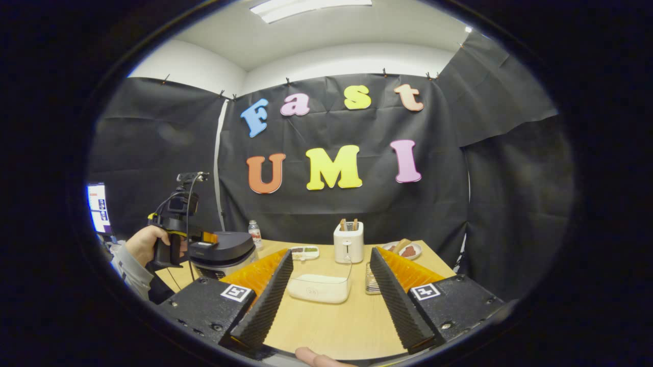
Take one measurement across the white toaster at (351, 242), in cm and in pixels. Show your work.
Actual size ~ 12.4 cm
Opposite edges: (333, 242), (363, 242)
Apparent size = 363 - 333 = 30 px
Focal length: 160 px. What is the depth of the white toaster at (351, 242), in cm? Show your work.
Distance = focal length * actual size / apparent size = 160 * 12.4 / 30 = 66.1 cm
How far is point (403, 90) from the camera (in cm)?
96.9
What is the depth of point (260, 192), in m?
1.082
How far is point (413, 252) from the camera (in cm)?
62.3
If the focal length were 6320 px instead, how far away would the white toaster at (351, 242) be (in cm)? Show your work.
Distance = focal length * actual size / apparent size = 6320 * 12.4 / 30 = 2612.3 cm
